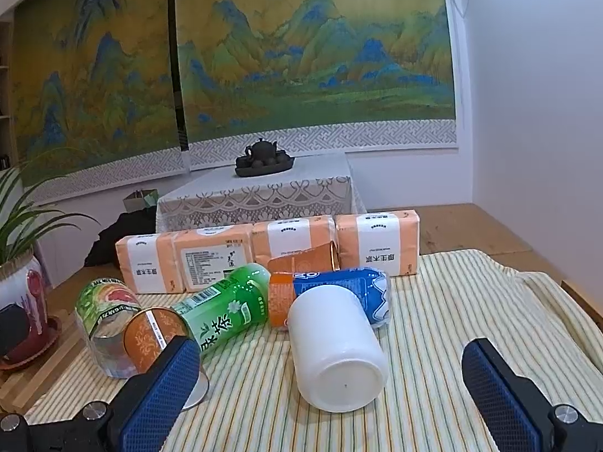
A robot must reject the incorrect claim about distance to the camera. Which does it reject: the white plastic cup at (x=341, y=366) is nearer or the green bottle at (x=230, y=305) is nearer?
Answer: the green bottle is nearer
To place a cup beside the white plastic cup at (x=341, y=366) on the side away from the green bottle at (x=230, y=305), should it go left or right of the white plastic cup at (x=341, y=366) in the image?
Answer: right
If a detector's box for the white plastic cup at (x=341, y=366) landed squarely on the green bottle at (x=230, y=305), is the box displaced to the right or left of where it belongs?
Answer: left
